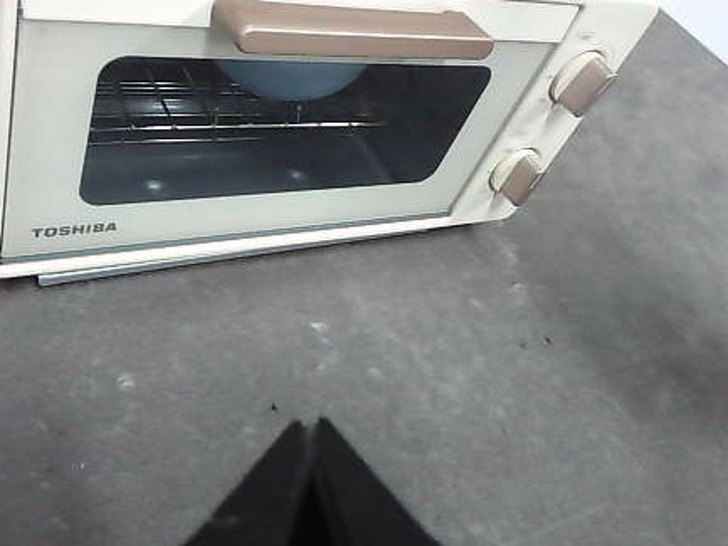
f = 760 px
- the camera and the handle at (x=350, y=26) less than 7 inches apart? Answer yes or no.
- No
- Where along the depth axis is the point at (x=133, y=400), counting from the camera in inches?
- Depth: 15.1 inches.
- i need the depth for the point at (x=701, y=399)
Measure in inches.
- Depth: 22.0 inches.
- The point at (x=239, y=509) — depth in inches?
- Looks like 3.5 inches.
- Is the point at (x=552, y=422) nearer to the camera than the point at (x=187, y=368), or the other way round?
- That would be the point at (x=187, y=368).
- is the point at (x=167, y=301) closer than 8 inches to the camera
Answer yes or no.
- No
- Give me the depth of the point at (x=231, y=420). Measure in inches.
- Maybe 15.7 inches.
